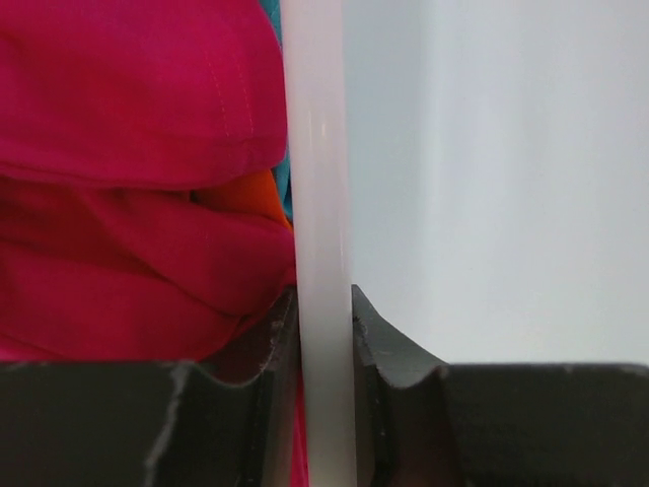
From this vantage point, how far off is pixel 422,285 (inches)? Roughly is fine. Answer in JSON.
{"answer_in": 8}

From this vantage point, how far off is the crimson cloth t-shirts at 133,91 (inches)? Roughly is fine. Answer in JSON.
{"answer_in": 5}

From this vantage point, how far off is pixel 511,348 (inches)? Roughly is fine. Answer in JSON.
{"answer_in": 8}

From this vantage point, how far off is pixel 607,19 (inches)? Roughly is fine. Answer in JSON.
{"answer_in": 6}

From this vantage point, how far off is the white plastic lattice basket at 319,203 (inches)? Roughly is fine. Answer in JSON.
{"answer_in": 4}

From this vantage point, how far off is pixel 421,74 (inches)? Roughly is fine. Answer in JSON.
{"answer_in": 7}

Is pixel 633,357 in front of pixel 92,49, as seen from the camera? Answer in JSON.
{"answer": false}

